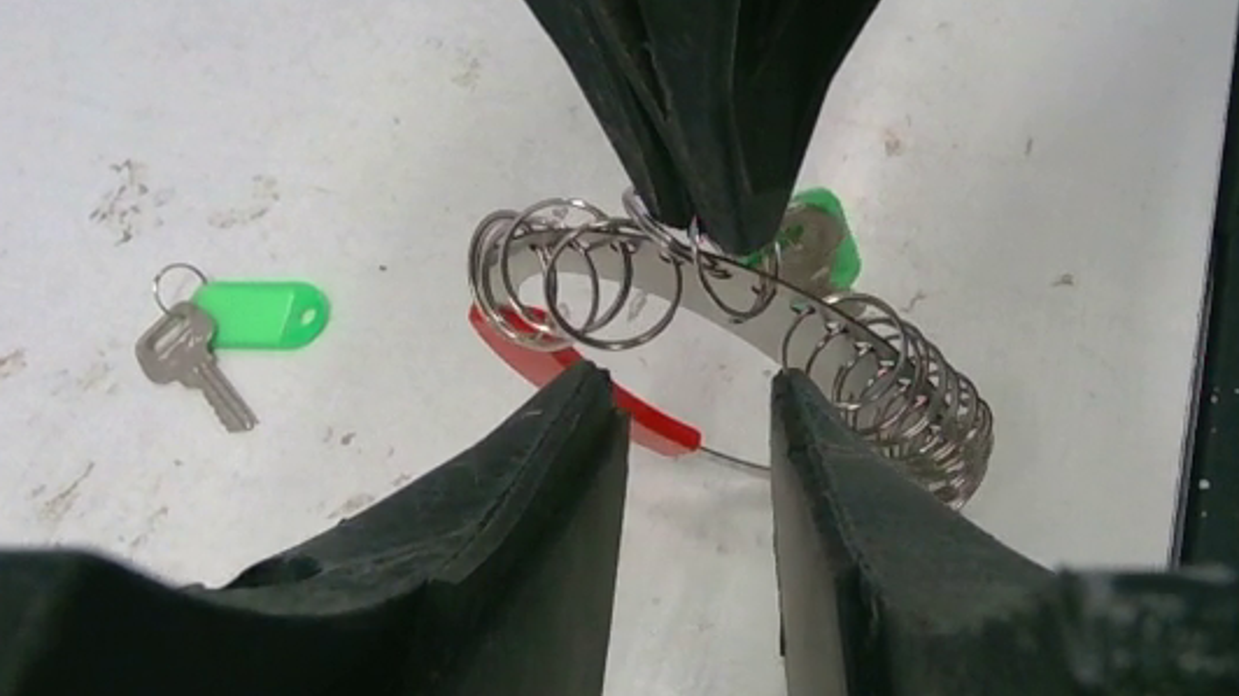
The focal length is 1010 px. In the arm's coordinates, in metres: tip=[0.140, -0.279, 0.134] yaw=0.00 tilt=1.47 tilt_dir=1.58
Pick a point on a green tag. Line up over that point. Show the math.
Green tag: at (273, 315)
Going straight down, the gripper lands at: (756, 611)
Gap right in the picture ≈ -0.150 m
Gap up in the picture ≈ 0.092 m
Picture right, in the arm's axes = (cos(yaw), sin(yaw)) = (cos(0.00), sin(0.00)) = (1.000, 0.000)
Picture up, in the arm's axes = (-sin(yaw), cos(yaw)) = (0.000, 1.000)
Move = gap right * picture right + gap up * picture up = -0.150 * (1.000, 0.000) + 0.092 * (0.000, 1.000) = (-0.150, 0.092) m
Target = tip + move = (0.140, -0.279) + (-0.150, 0.092) = (-0.010, -0.187) m
Length of the move = sqrt((-0.150)^2 + 0.092^2) = 0.176 m
Lined up already (within 0.02 m)? 0.176 >= 0.02, so no
